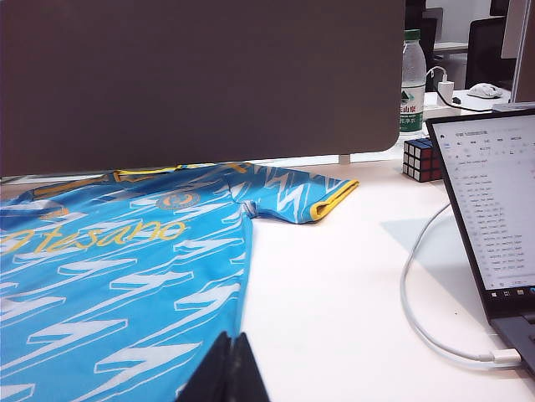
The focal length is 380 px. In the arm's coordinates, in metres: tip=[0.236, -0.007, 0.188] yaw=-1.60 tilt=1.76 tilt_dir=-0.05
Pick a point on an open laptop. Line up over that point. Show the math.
Open laptop: pixel (493, 210)
Going straight down, the gripper lands: below the picture
Error right in the picture ~ 0.208 m
Error up in the picture ~ 0.263 m
Picture right, in the arm's axes = (cos(yaw), sin(yaw)) = (cos(-1.60), sin(-1.60)) = (-0.029, -1.000)
Picture up, in the arm's axes = (-sin(yaw), cos(yaw)) = (1.000, -0.029)
Move = error right * picture right + error up * picture up = 0.208 * (-0.029, -1.000) + 0.263 * (1.000, -0.029) = (0.257, -0.216) m
Goal = tip + move = (0.236, -0.007) + (0.257, -0.216) = (0.493, -0.223) m
Distance to move = sqrt(0.257**2 + (-0.216)**2) = 0.336 m
Lined up before the move (within 0.02 m)? 0.336 >= 0.02, so no
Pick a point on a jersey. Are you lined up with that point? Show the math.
Jersey: pixel (109, 277)
Going straight down, the gripper lands: below the picture
Error right in the picture ~ -0.201 m
Error up in the picture ~ 0.309 m
Picture right, in the arm's axes = (cos(yaw), sin(yaw)) = (cos(-1.60), sin(-1.60)) = (-0.029, -1.000)
Picture up, in the arm's axes = (-sin(yaw), cos(yaw)) = (1.000, -0.029)
Move = error right * picture right + error up * picture up = -0.201 * (-0.029, -1.000) + 0.309 * (1.000, -0.029) = (0.315, 0.192) m
Goal = tip + move = (0.236, -0.007) + (0.315, 0.192) = (0.551, 0.185) m
Distance to move = sqrt(0.315**2 + 0.192**2) = 0.369 m
Lined up (within 0.02 m)? 0.369 >= 0.02, so no
